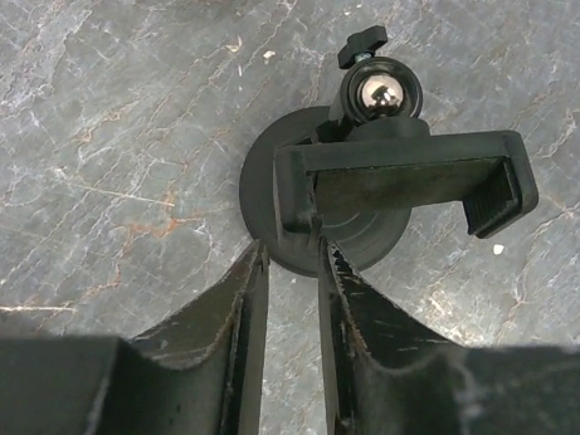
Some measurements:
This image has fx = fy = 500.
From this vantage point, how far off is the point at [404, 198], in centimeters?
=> 15.3 cm.
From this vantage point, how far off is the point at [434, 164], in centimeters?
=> 13.6 cm.
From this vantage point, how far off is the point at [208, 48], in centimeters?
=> 33.8 cm.
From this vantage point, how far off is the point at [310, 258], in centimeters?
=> 30.5 cm.
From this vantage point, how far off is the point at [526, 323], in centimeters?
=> 31.9 cm.
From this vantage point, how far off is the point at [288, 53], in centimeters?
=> 33.9 cm.
